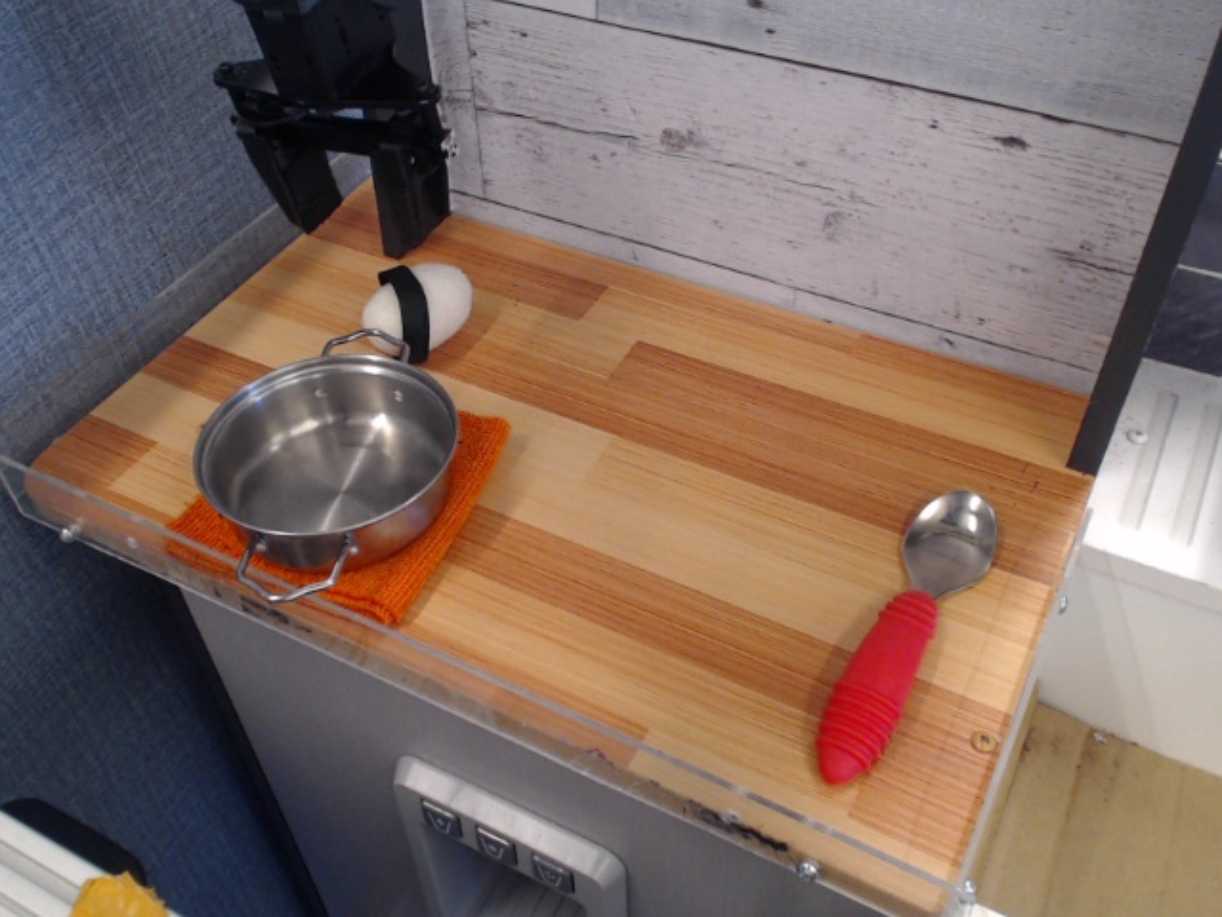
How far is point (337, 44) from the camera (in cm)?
42.4
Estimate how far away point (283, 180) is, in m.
0.472
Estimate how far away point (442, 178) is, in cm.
46.9
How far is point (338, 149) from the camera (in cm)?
45.9
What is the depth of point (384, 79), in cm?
43.7
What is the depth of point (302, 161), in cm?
48.1
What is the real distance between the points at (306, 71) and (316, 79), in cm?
0.4
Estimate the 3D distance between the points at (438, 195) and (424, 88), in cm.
5.6
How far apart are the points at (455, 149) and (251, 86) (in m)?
0.083
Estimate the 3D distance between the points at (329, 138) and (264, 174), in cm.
3.7
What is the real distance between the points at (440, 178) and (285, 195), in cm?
6.6
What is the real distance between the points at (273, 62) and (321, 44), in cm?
2.4
